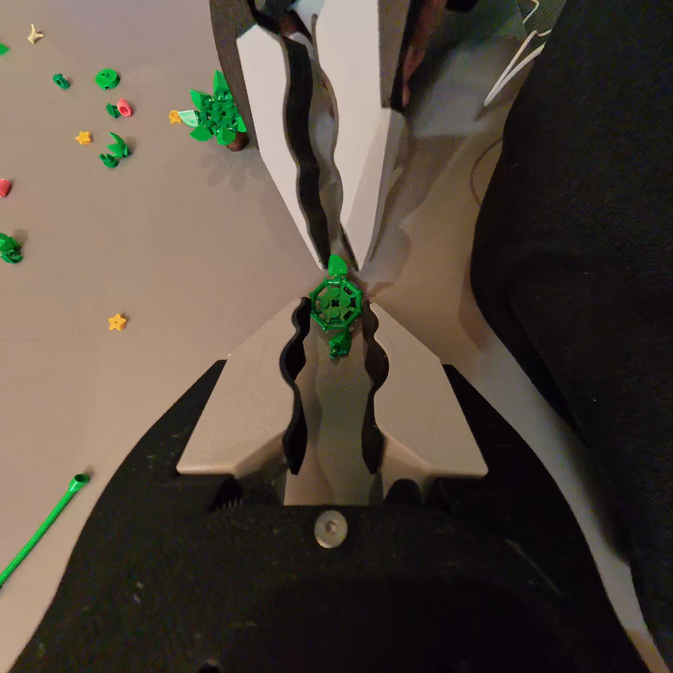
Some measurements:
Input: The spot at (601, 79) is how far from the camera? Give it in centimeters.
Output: 7.9
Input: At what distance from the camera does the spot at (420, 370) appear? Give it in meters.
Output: 0.092
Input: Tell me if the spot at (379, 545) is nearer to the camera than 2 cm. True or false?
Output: False
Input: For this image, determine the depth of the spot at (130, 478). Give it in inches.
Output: 2.4
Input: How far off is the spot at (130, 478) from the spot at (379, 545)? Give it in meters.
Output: 0.054
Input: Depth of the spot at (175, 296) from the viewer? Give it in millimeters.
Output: 165
